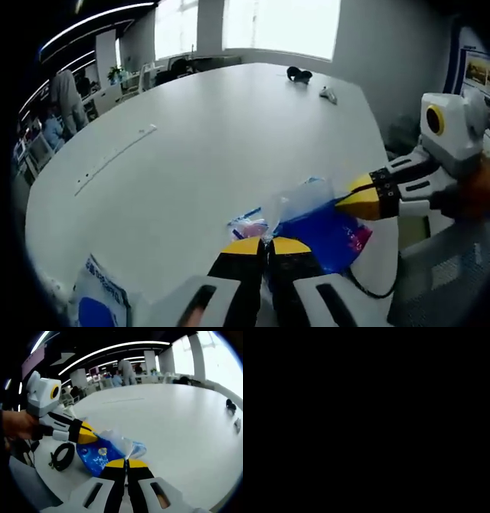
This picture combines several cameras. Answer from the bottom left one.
Quick check: how far is the bag at 99,456 from the surface at 62,395 (metres)? A rough figure will do. Just the number.

4.1

Camera-wise, the surface at 157,375 or the surface at 85,439, which is closer?

surface at 85,439

The bag at 99,456 or the surface at 149,381, farther from camera?

surface at 149,381

i need the depth for the surface at 138,377
I need it in metres. A rough figure will do. Just the number.

2.8

